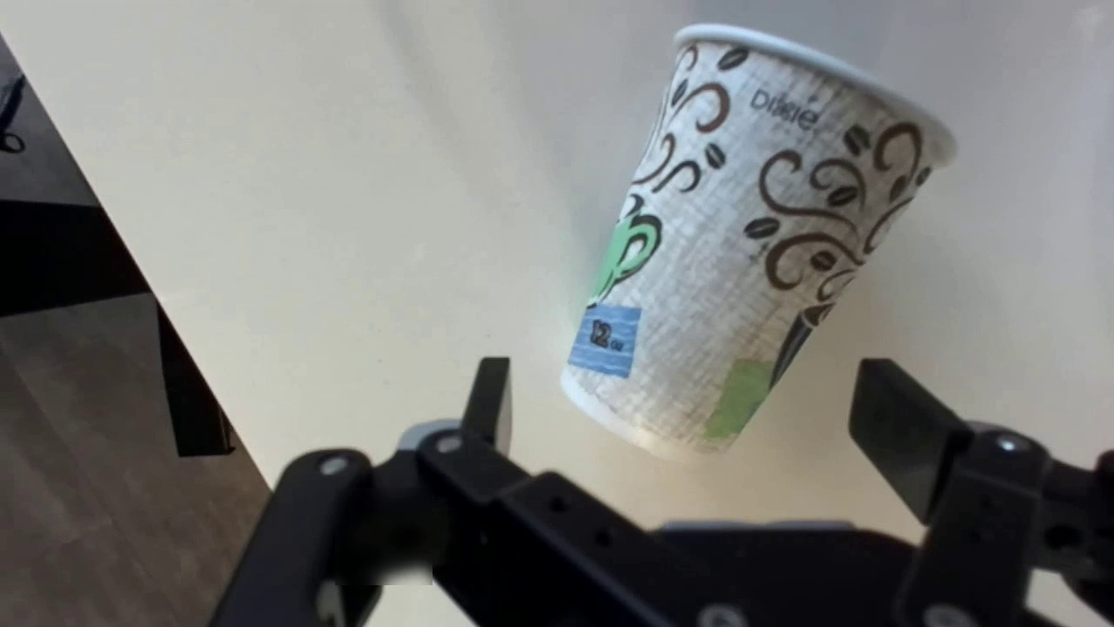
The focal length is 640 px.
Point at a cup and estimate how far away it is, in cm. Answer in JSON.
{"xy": [790, 155], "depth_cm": 16.7}
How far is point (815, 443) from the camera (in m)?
0.261
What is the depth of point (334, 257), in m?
0.231
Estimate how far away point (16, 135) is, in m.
0.999
